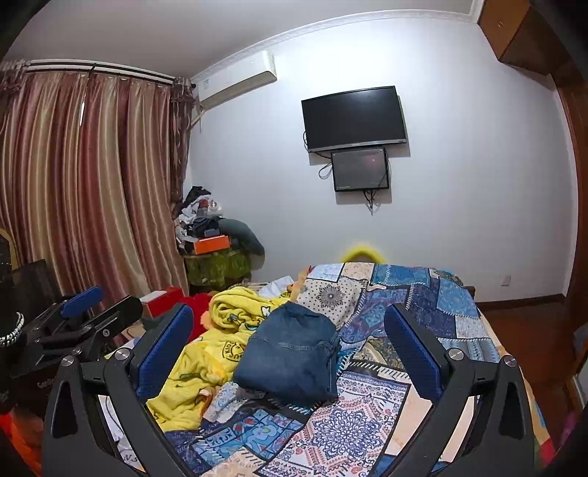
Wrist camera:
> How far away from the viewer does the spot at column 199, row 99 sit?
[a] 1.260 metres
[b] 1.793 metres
[b] 1.793 metres
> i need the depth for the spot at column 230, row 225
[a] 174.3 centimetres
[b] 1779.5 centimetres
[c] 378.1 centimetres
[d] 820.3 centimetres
[a] 174.3 centimetres
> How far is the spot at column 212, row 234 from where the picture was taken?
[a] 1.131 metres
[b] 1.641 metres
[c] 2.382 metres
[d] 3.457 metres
[b] 1.641 metres
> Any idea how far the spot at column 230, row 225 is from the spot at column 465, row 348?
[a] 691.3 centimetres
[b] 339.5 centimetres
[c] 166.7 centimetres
[c] 166.7 centimetres
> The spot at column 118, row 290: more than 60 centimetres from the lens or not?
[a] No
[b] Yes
[b] Yes
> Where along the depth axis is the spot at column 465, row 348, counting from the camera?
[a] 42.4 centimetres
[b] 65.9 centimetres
[a] 42.4 centimetres
